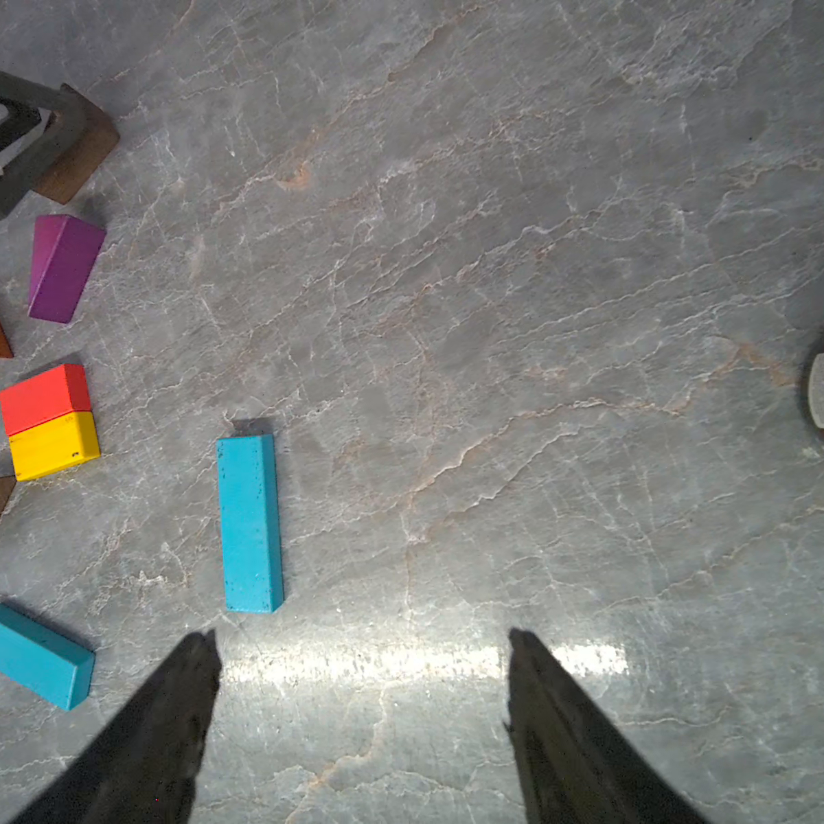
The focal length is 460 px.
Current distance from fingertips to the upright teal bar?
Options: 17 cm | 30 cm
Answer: 17 cm
